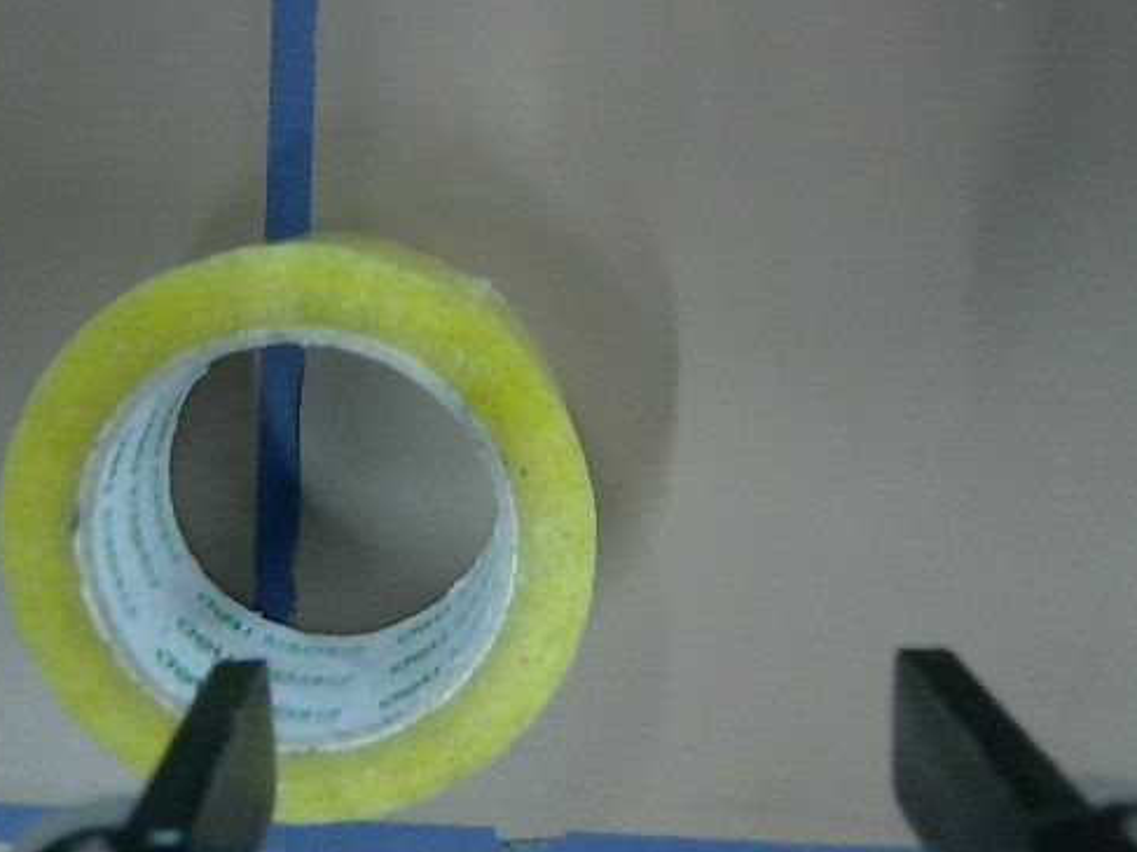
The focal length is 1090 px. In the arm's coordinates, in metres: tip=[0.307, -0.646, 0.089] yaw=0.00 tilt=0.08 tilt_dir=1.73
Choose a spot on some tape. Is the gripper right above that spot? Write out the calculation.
Tape: pixel (389, 715)
Where the gripper would land: (563, 598)
Gap right in the image ≈ -0.034 m
Gap up in the image ≈ -0.025 m
Image right, in the arm's axes = (cos(yaw), sin(yaw)) = (cos(0.00), sin(0.00)) = (1.000, 0.000)
Image up, in the arm's axes = (-sin(yaw), cos(yaw)) = (0.000, 1.000)
Move = gap right × image right + gap up × image up = -0.034 × (1.000, 0.000) + (-0.025) × (0.000, 1.000) = (-0.034, -0.025) m
New position = tip + move = (0.307, -0.646) + (-0.034, -0.025) = (0.273, -0.671) m
Distance to move = √((-0.034)² + (-0.025)²) = 0.042 m
Lined up (within 0.02 m)? 0.042 ≥ 0.02, so no
